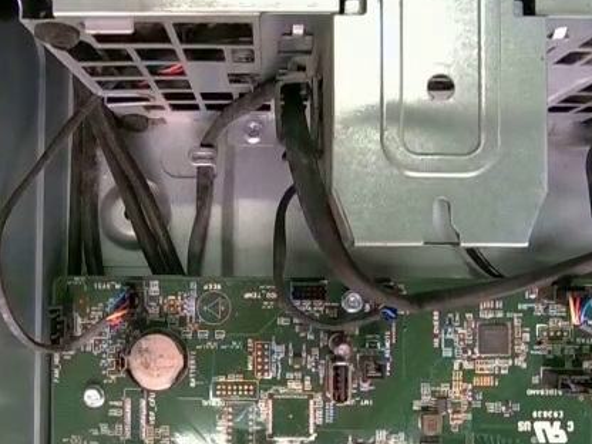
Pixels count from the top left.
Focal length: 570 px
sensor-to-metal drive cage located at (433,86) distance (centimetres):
13
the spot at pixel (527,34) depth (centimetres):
13
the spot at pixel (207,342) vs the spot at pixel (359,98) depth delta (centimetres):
7
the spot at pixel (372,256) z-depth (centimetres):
22
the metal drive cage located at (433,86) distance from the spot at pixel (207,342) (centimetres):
12
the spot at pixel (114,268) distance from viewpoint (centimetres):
22
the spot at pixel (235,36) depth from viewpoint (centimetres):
15
